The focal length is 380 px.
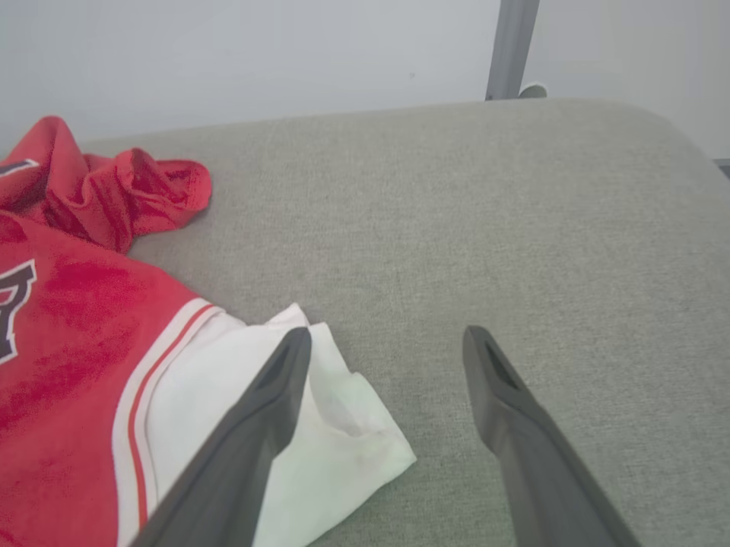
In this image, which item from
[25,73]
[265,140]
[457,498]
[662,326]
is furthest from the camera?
[25,73]

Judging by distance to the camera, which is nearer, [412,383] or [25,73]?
[412,383]

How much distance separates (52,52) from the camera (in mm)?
432

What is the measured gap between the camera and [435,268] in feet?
0.756

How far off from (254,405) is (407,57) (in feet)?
1.653

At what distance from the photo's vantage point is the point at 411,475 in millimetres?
169

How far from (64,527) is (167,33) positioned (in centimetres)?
47.9

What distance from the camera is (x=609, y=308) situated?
0.686ft

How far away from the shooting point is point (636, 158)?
29.4 centimetres

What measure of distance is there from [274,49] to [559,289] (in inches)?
16.93

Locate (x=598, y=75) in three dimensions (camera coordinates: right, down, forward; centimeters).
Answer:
(36.4, -31.0, 56.5)

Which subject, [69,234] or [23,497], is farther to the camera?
[69,234]

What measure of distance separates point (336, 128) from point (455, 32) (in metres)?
0.249

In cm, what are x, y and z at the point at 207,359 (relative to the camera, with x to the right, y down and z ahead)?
(-7.3, 4.0, 17.7)

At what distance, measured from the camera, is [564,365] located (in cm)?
19.1

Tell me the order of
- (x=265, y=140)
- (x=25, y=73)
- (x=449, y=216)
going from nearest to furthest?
(x=449, y=216), (x=265, y=140), (x=25, y=73)

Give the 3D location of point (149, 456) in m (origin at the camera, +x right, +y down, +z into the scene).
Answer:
(-0.096, 0.082, 0.169)

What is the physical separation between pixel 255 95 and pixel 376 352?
1.411ft

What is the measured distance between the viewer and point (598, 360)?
0.630 ft

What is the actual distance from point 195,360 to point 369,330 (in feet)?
0.288

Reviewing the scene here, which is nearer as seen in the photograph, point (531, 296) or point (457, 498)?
point (457, 498)

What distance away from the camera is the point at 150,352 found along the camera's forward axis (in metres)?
0.190

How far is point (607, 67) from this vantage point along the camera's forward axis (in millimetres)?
556
